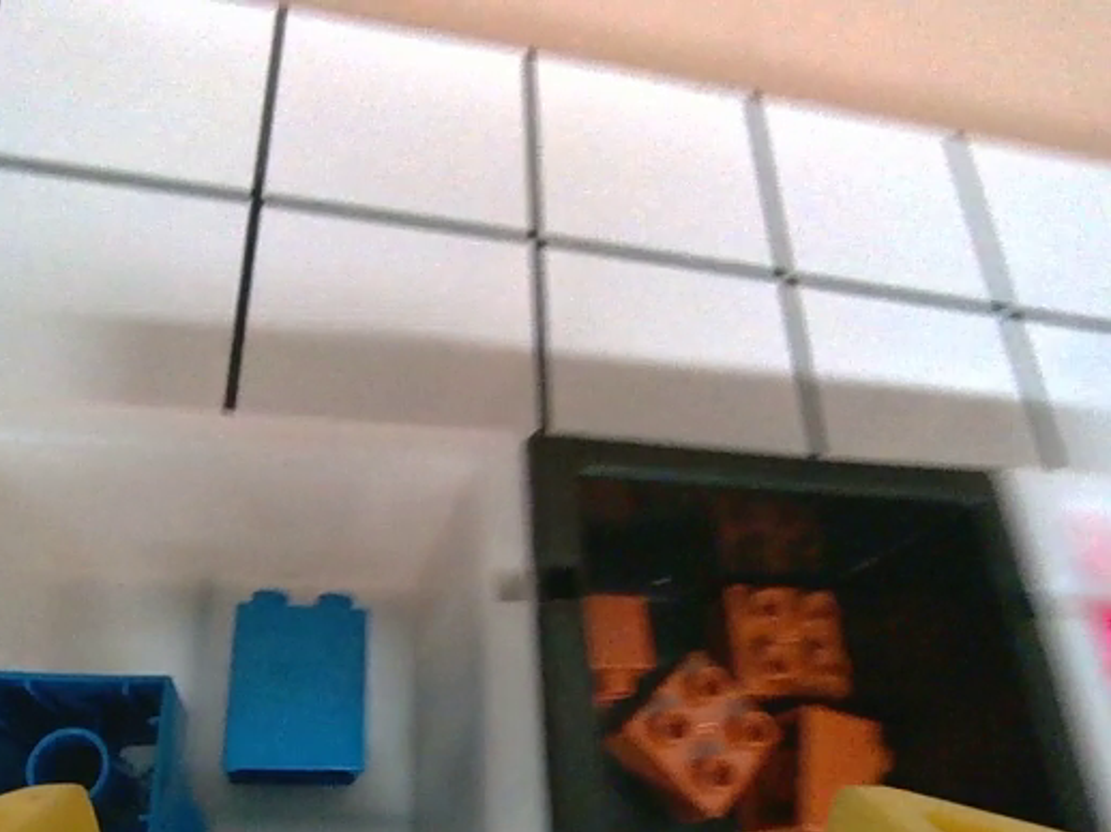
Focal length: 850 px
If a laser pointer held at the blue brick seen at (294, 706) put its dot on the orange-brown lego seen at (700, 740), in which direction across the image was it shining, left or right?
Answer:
right
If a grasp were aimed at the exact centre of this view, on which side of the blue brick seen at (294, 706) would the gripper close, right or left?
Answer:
right
